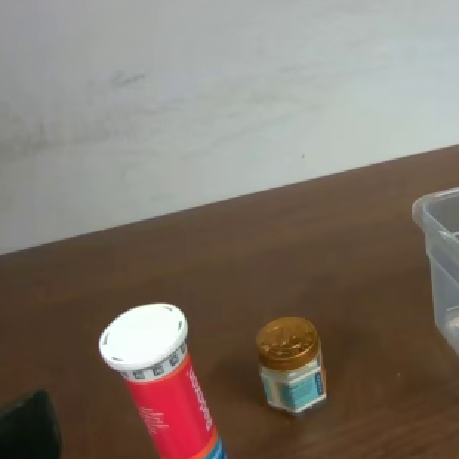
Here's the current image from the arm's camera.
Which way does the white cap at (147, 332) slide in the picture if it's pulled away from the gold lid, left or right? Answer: left
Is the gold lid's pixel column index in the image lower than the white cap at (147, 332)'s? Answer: no
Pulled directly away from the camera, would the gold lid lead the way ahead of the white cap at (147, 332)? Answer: yes
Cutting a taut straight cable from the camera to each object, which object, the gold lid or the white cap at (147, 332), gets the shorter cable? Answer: the white cap
